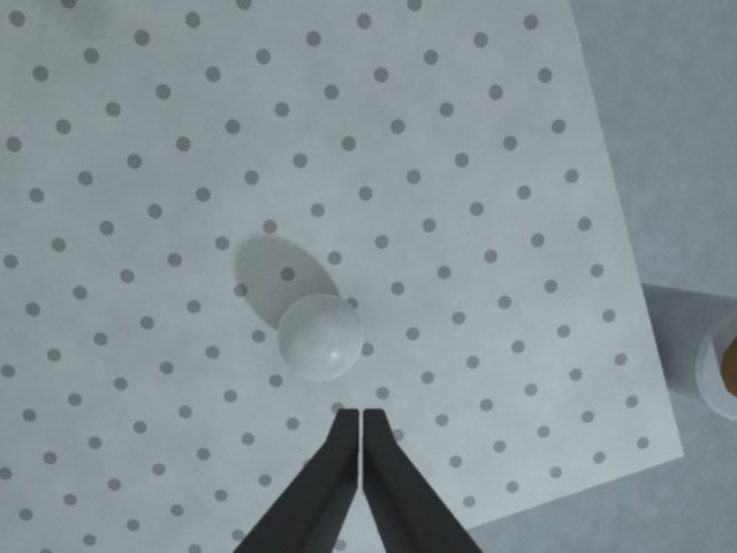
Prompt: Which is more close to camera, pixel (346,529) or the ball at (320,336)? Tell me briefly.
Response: the ball at (320,336)

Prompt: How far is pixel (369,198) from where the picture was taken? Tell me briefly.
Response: Approximately 25.5 cm.

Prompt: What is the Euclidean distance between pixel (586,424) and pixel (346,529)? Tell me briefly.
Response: Estimated: 20.8 cm.

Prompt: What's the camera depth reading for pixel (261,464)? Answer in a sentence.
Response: Its depth is about 27.5 cm.

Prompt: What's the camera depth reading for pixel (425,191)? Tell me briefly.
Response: 25.6 cm, roughly.

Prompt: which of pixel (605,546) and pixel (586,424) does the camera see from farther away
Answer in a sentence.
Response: The farther one is pixel (605,546).

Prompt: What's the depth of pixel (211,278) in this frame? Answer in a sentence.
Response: Pixel (211,278) sits about 25.7 cm away.

